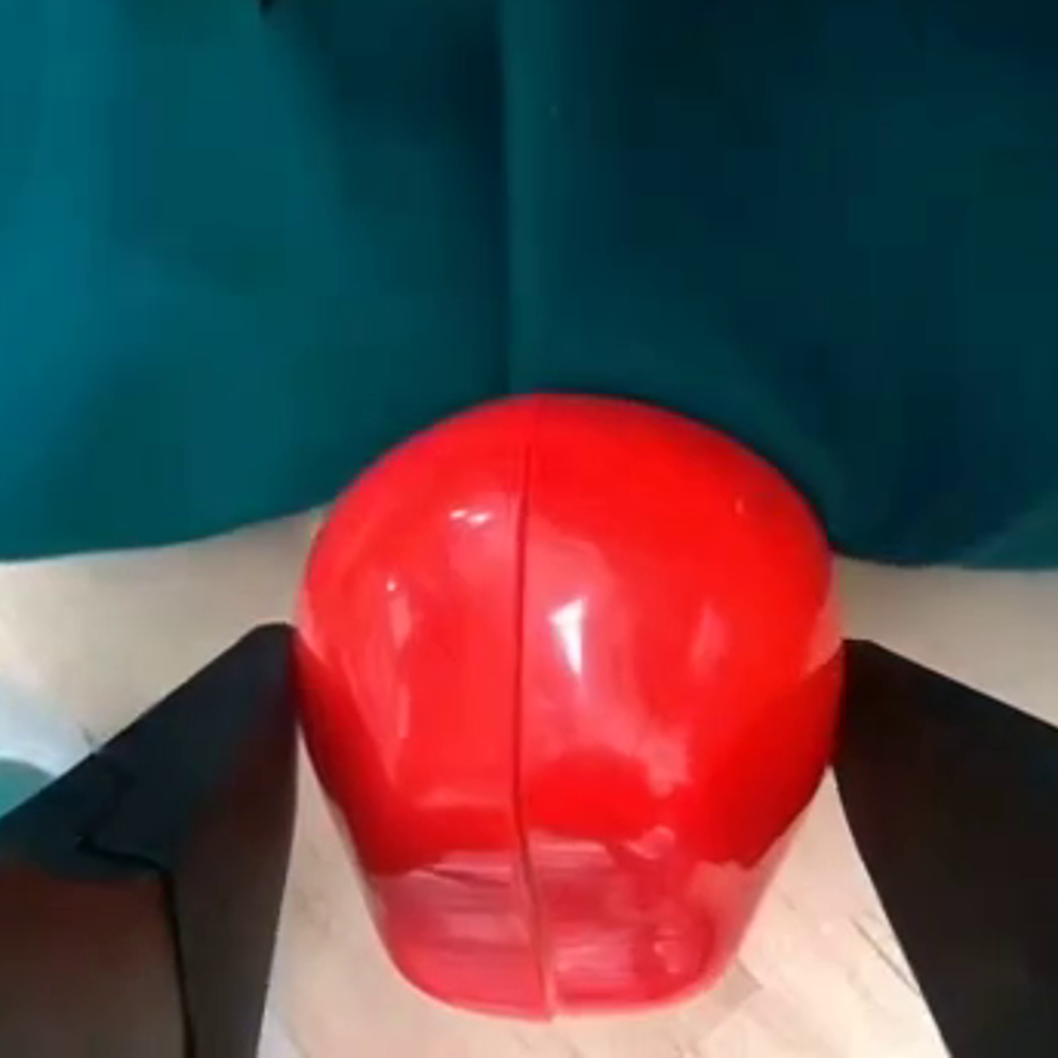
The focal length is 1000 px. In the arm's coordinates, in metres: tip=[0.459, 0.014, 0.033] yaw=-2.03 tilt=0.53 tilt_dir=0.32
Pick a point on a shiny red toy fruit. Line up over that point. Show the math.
Shiny red toy fruit: at (558, 675)
Going straight down, the gripper lands at: (574, 680)
Gap right in the picture ≈ 0.006 m
Gap up in the picture ≈ 0.004 m
Picture right, in the arm's axes = (cos(yaw), sin(yaw)) = (cos(-2.03), sin(-2.03)) = (-0.443, -0.896)
Picture up, in the arm's axes = (-sin(yaw), cos(yaw)) = (0.896, -0.443)
Move = gap right × picture right + gap up × picture up = 0.006 × (-0.443, -0.896) + 0.004 × (0.896, -0.443) = (0.001, -0.007) m
New position = tip + move = (0.459, 0.014) + (0.001, -0.007) = (0.460, 0.007) m
Length of the move = √(0.001² + (-0.007)²) = 0.007 m
Already lined up (within 0.02 m)? 0.007 < 0.02, so yes
